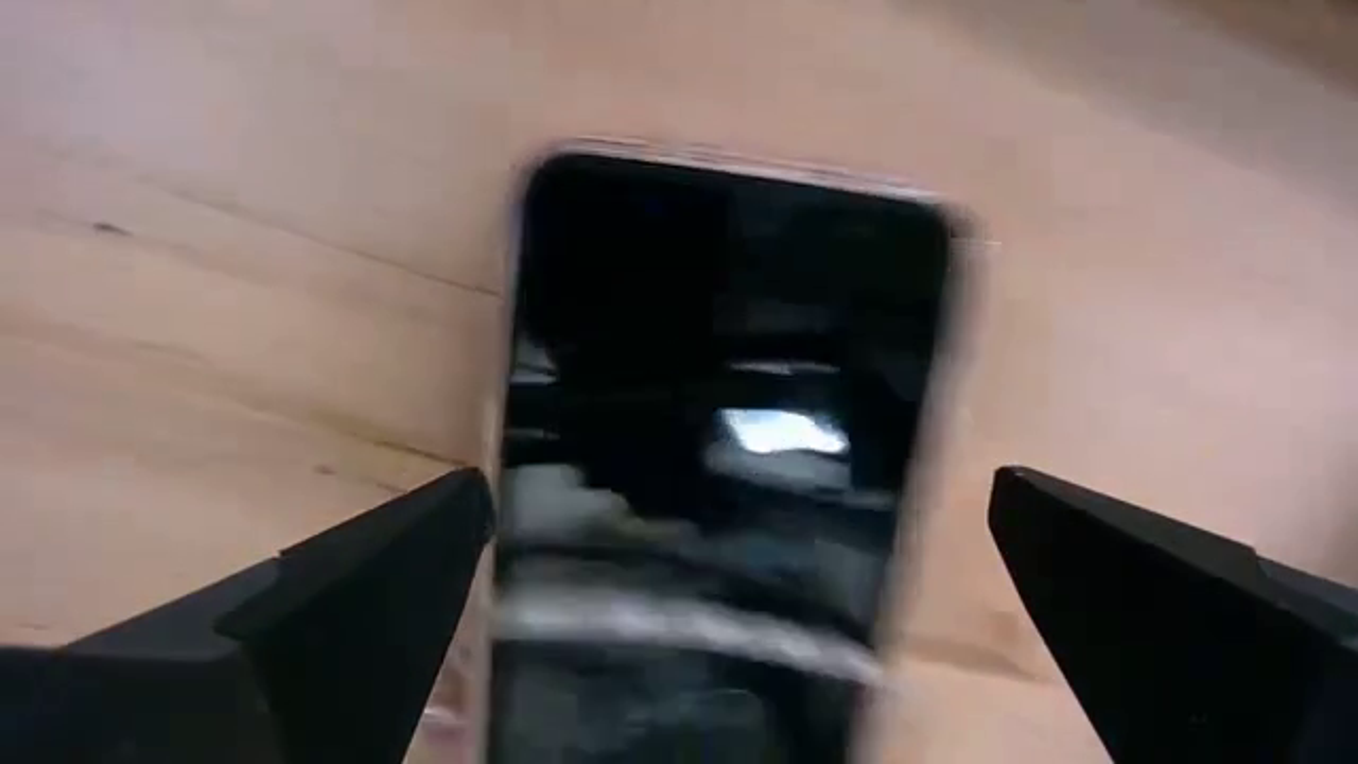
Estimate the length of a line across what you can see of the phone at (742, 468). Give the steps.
Actual size ~ 7.7 cm
Edges: (498, 449), (908, 481)
Apparent size = sqrt((908 - 498)**2 + (481 - 449)**2) = 411 px
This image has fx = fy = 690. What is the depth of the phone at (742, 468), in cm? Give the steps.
Distance = focal length * actual size / apparent size = 690 * 7.7 / 411 = 12.9 cm
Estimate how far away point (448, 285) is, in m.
0.119
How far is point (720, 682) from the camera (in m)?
0.139
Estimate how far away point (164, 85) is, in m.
0.104
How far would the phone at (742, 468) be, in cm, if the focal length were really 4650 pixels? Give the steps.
Distance = focal length * actual size / apparent size = 4650 * 7.7 / 411 = 87.1 cm
